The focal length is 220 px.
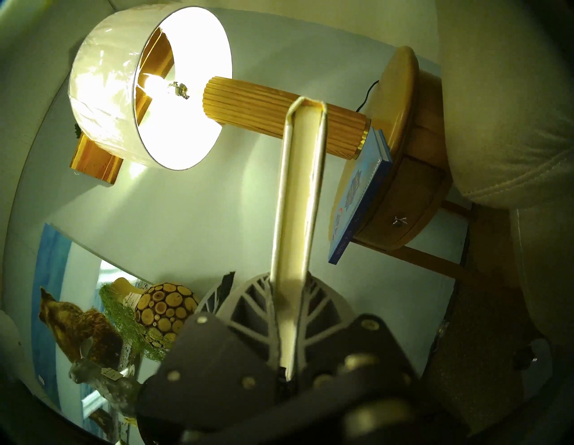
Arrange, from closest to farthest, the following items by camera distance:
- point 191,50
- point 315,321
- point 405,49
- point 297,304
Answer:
point 315,321 → point 297,304 → point 405,49 → point 191,50

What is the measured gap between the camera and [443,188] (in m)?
0.33

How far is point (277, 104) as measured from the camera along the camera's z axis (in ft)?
1.68

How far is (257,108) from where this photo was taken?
20.38 inches

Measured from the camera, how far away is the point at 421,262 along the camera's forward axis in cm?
50.6

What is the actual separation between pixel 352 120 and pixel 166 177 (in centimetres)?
79.8

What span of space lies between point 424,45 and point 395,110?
1069 mm

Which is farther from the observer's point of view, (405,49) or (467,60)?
(405,49)

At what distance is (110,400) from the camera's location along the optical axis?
476 millimetres

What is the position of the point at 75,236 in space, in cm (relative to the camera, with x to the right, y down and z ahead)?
(-101.7, 8.7, 90.1)

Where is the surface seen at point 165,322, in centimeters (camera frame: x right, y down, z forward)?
(-36.3, 31.9, 62.0)

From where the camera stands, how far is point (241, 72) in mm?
988

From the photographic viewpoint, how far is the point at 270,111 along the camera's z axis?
20.27 inches

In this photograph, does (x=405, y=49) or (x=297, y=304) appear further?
(x=405, y=49)

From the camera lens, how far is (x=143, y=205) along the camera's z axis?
909 mm

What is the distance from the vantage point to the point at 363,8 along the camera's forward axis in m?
0.84

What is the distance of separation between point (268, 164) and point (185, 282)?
59.3cm

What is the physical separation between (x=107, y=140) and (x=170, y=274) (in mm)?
570

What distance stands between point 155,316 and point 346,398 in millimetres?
750

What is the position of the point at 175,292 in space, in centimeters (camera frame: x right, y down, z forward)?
(-35.5, 24.5, 68.7)

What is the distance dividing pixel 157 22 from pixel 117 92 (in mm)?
168

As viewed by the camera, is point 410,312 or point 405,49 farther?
point 410,312

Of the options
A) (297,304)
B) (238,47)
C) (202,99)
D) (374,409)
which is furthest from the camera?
(238,47)
